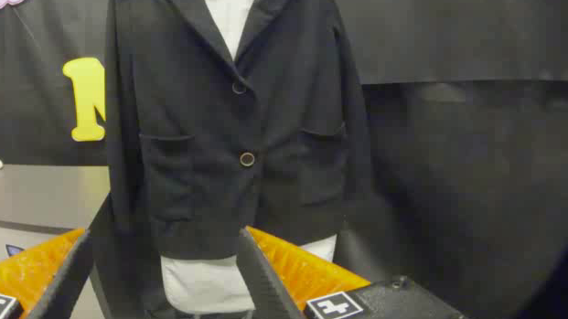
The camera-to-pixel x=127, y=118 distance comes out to 0.43 m.
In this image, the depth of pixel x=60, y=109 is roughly 0.73 m.
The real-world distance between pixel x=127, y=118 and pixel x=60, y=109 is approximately 0.55 m.
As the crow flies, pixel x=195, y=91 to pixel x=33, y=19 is 0.79 m.
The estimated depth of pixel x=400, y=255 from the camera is 0.83 m.
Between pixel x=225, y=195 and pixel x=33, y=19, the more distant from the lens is pixel x=33, y=19.
